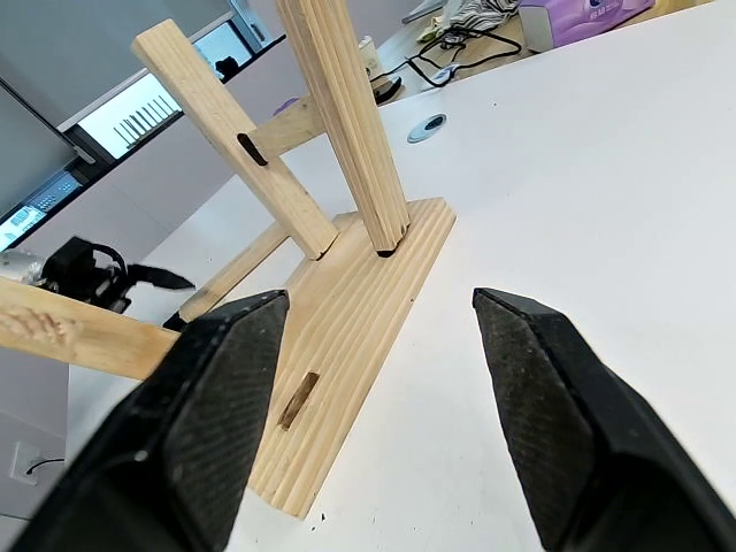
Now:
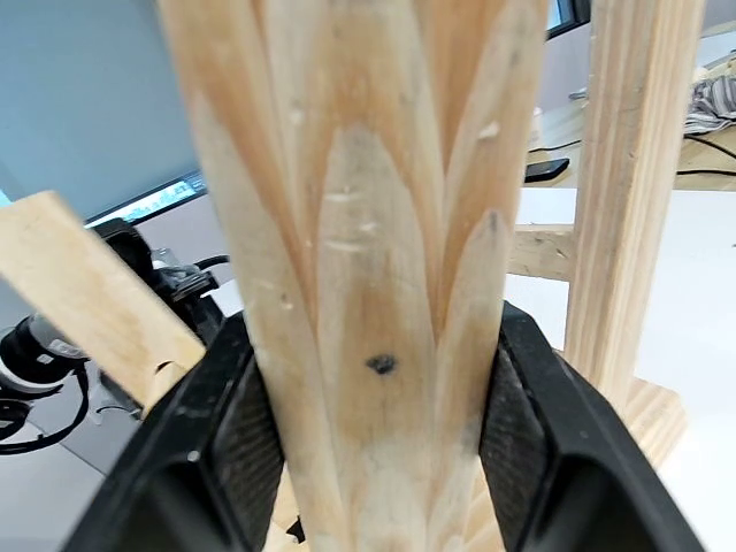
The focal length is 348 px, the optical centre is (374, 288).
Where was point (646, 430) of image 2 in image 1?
[422, 233]
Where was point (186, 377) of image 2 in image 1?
on the gripper
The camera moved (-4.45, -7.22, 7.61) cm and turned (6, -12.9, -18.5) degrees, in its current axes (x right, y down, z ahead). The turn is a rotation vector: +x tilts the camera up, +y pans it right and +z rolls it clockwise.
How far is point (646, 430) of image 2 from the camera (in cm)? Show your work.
Match in image 1: (422, 233)
Lens distortion: small
Corrected for the turn = (422, 233) rotated by (-6, 12.9, 18.5) degrees = (514, 299)
Shift in x = 514 - 646 = -132 px
Pixels from centre = 514 - 374 = 140 px
Depth = (focal length * move right - pixels from centre * move ahead) / shift = (348 * (-4.45) - 140 * 7.61) / (-132) = (-1548.6 - 1065.4) / (-132) = -2614 / (-132) = 19.8 cm
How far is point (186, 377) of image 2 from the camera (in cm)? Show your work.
Match in image 1: it moves with the camera, so can't triangulate
Depth ~ 6.1 cm
